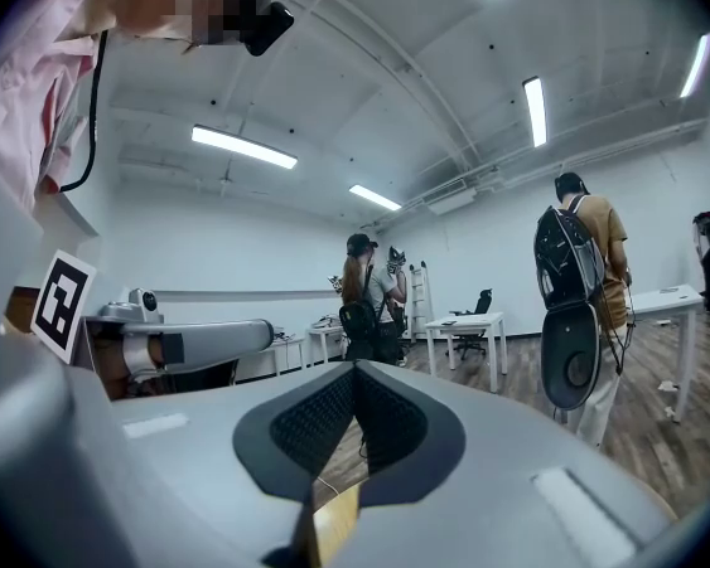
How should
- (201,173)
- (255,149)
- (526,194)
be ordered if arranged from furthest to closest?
1. (526,194)
2. (201,173)
3. (255,149)

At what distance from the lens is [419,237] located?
168.30 inches

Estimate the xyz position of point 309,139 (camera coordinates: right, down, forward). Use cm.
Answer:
(-63.6, -199.4, 219.4)

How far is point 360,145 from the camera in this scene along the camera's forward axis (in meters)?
2.441

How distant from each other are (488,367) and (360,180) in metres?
3.628

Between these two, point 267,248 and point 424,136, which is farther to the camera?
point 267,248

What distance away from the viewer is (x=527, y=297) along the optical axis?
2676 millimetres

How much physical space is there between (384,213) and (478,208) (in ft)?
6.862

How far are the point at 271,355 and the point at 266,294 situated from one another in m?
1.032

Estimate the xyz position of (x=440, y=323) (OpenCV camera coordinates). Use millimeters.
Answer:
(1021, 475, 2149)

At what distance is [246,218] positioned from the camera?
2.908 metres

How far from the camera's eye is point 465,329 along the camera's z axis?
5.937 feet

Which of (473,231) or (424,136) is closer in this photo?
(424,136)

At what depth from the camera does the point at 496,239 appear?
3054 millimetres

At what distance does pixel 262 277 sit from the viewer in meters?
3.019

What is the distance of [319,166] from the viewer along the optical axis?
2.734m

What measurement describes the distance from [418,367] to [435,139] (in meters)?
3.536

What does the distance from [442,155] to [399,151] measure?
2.615ft

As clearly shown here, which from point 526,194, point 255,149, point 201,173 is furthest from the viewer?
point 526,194

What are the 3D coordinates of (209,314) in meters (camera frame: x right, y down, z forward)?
(-2.163, 0.473, 2.456)

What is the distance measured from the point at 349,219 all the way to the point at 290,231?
159.1cm

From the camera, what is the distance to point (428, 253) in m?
4.130

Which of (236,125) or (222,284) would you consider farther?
(222,284)
